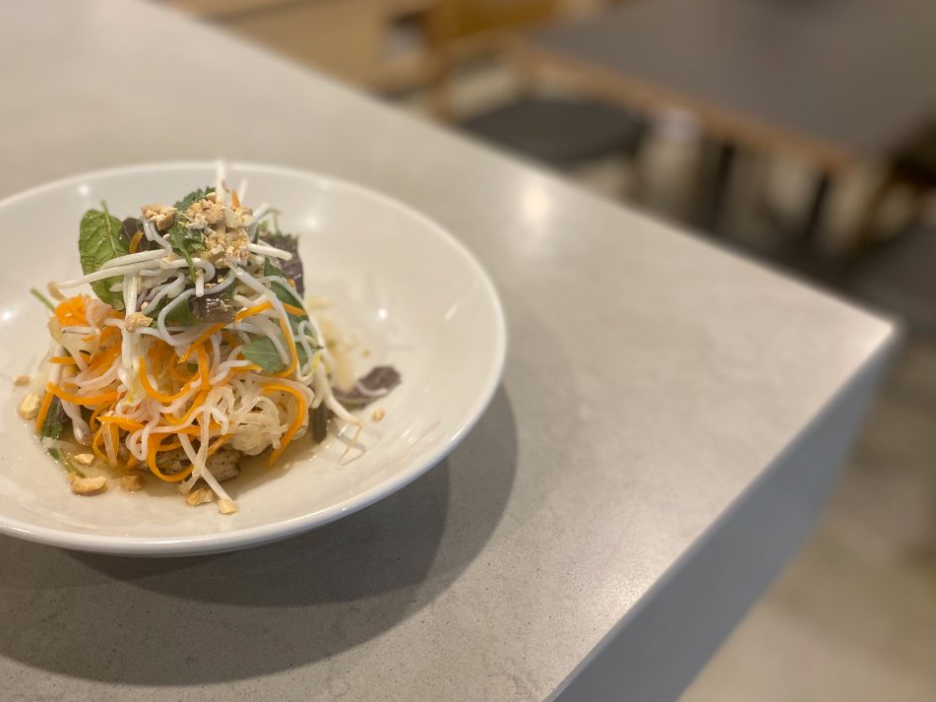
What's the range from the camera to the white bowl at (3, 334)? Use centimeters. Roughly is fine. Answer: about 50 cm
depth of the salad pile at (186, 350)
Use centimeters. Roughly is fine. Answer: about 45 cm
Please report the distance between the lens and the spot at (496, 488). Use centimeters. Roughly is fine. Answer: about 48 cm
